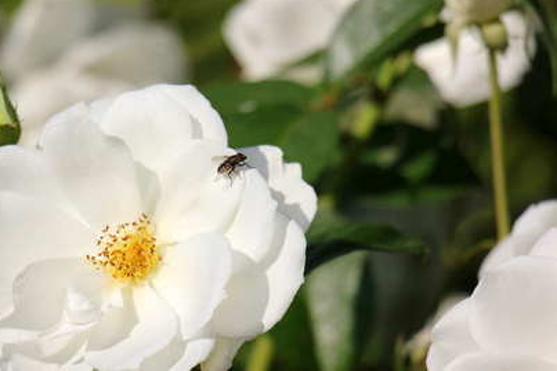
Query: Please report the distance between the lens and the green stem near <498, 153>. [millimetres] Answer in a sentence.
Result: The camera is 380 mm from the green stem near <498, 153>.
